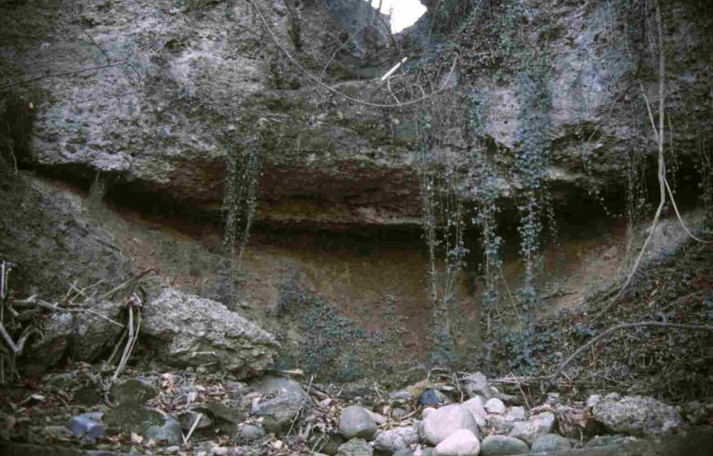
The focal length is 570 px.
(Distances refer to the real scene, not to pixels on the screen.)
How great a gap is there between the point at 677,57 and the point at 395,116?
2.75m

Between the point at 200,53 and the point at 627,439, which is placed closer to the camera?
the point at 627,439

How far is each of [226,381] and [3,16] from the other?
14.0 feet

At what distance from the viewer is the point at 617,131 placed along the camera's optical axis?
5.63m

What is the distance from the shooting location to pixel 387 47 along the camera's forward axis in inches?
285

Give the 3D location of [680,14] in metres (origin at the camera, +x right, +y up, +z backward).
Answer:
(3.10, 2.04, -5.49)

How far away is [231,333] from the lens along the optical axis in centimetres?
438

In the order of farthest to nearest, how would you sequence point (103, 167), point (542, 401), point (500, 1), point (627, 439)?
1. point (500, 1)
2. point (103, 167)
3. point (542, 401)
4. point (627, 439)

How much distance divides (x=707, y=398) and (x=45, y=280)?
182 inches

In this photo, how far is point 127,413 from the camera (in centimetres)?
340

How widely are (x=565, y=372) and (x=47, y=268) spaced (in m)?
4.17

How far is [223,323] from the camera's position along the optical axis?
4402 mm

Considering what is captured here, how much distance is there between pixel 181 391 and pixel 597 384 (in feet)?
10.2

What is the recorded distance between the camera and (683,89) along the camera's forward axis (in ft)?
17.8

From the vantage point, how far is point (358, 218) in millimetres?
6281

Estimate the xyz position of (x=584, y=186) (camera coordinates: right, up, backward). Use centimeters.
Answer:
(232, 42, -584)

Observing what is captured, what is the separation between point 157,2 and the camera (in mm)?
5969

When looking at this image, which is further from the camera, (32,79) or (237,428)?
(32,79)

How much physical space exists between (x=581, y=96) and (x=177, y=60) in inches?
162

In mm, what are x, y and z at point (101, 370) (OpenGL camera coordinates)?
(-1759, -979, -3955)

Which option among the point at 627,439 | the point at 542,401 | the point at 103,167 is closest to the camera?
the point at 627,439

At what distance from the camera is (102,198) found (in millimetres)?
5469

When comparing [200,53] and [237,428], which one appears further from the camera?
[200,53]
